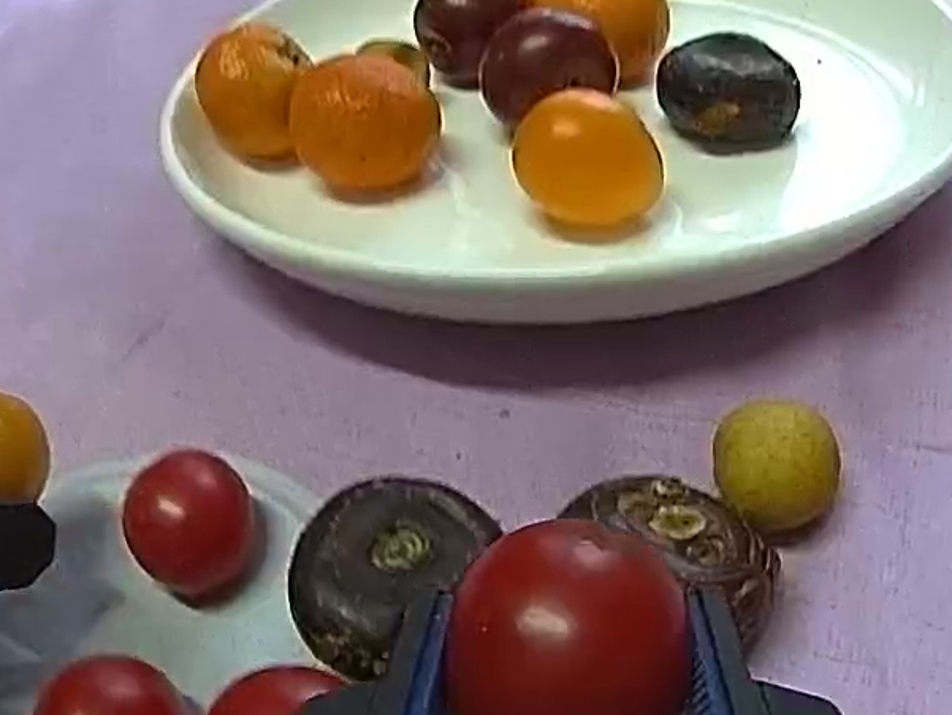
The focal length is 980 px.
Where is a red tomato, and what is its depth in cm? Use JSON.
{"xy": [569, 622], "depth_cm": 10.1}
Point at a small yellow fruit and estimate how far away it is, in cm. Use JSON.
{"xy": [772, 443], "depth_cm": 18.4}
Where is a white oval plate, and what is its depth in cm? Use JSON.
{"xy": [895, 78], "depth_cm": 30.6}
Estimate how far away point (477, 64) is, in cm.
31.8
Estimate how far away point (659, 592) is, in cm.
10.6
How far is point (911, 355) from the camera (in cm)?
22.4
